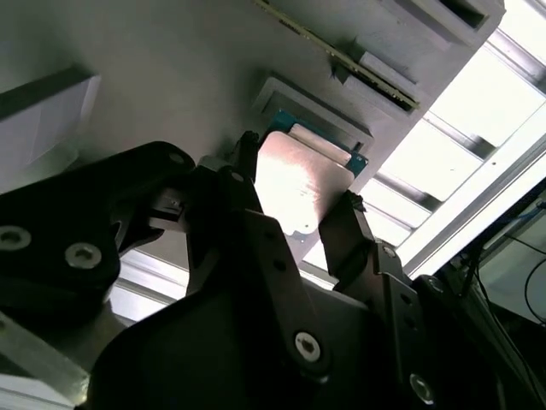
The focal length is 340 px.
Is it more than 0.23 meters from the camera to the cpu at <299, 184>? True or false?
False
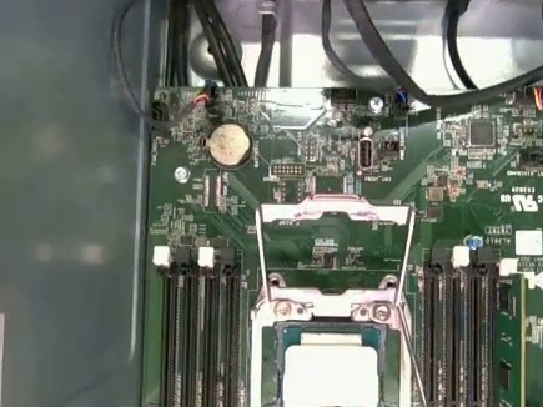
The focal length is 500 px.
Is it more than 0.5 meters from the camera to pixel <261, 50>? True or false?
False
